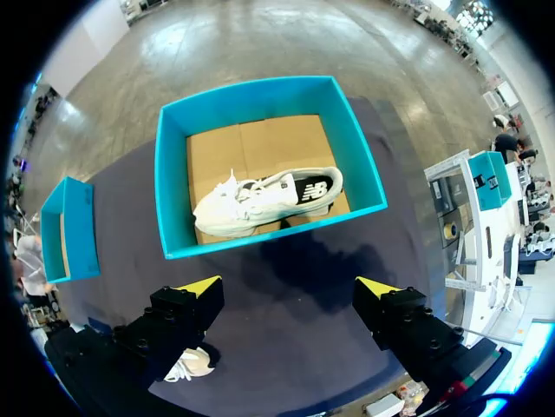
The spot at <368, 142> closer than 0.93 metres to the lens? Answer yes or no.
Yes.
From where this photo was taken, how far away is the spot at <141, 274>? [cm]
33.5 centimetres.
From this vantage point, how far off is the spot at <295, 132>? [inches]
16.6 inches.
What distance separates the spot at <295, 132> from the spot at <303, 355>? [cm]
56.1 centimetres.
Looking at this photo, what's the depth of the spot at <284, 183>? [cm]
29.3 centimetres.
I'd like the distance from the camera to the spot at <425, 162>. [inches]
55.9 inches.
